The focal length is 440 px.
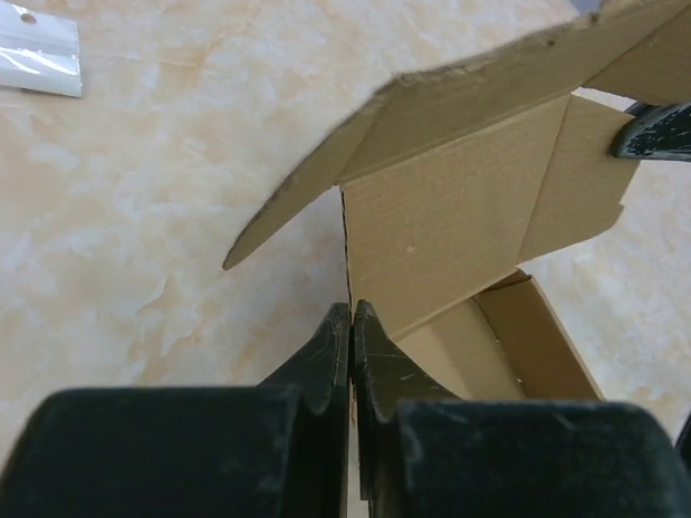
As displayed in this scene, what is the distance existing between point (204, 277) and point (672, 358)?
39.9 centimetres

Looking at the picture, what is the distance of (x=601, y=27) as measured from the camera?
0.364ft

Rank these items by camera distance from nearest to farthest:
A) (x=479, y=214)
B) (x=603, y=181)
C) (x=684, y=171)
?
(x=479, y=214)
(x=603, y=181)
(x=684, y=171)

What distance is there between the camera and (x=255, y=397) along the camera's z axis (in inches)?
1.34

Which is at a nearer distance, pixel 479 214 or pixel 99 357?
pixel 479 214

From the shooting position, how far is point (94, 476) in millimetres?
31

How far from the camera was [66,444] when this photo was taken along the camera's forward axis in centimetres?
3.2

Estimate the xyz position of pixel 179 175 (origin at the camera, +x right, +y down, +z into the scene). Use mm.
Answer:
(-107, -53, 280)

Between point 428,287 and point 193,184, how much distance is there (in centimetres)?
17.7

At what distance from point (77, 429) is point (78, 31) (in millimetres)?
350

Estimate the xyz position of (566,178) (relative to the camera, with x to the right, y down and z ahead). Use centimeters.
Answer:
(9.3, -3.4, 18.2)

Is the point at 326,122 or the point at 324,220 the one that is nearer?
the point at 324,220

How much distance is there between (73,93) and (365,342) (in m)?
0.271

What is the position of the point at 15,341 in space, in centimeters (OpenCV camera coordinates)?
(-16.3, 4.1, 21.5)

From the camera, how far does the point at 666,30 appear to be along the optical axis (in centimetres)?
13.4

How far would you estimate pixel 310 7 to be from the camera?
38.9cm

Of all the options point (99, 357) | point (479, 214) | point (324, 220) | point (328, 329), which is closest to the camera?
point (328, 329)

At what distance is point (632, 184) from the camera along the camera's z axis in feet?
1.519

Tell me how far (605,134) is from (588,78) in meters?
0.038

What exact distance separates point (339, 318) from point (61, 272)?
187 millimetres

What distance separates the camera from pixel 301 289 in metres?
0.280

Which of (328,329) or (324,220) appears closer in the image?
(328,329)

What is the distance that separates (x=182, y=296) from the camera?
0.828 ft
